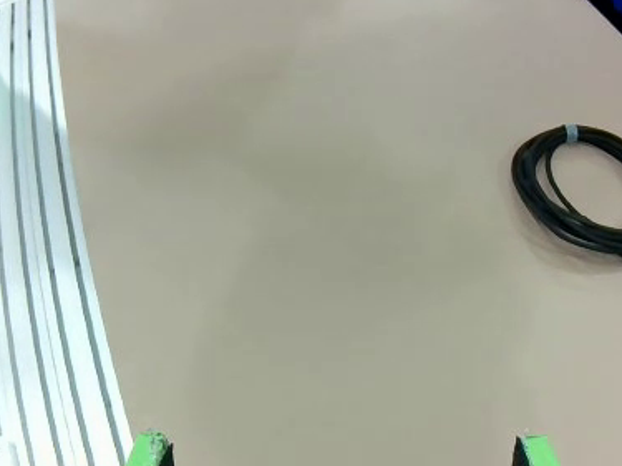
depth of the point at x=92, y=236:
464 mm
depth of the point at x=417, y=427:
376 mm
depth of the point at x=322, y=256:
448 mm
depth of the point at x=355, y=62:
566 mm
